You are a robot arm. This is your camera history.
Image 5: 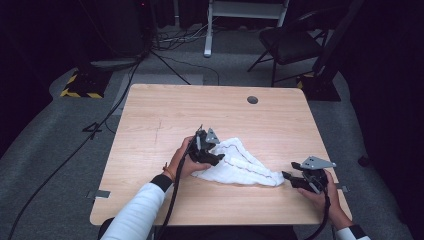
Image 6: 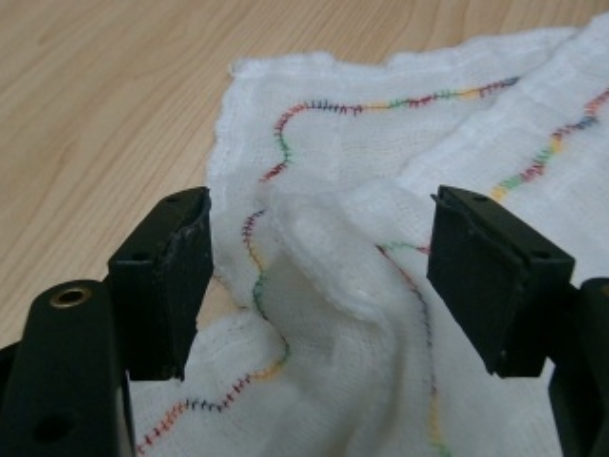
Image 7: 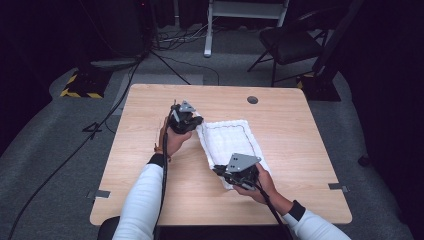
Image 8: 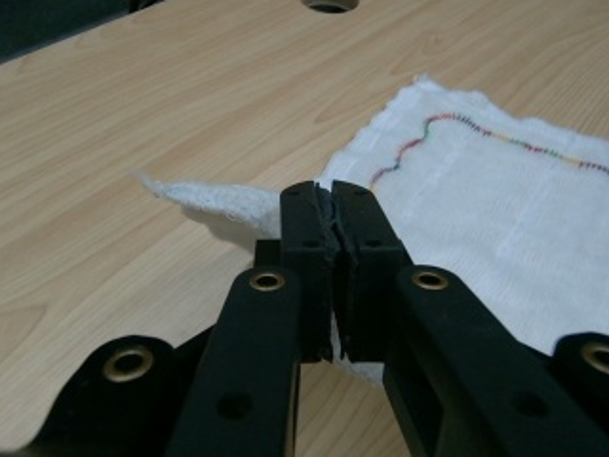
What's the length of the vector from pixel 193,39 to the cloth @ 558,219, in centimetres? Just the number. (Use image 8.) 26.6
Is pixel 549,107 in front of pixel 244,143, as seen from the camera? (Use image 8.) no
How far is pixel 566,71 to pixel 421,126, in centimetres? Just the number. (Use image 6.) 7.1
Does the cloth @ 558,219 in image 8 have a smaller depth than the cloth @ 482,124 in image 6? no
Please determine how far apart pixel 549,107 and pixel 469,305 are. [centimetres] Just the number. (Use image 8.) 26.7
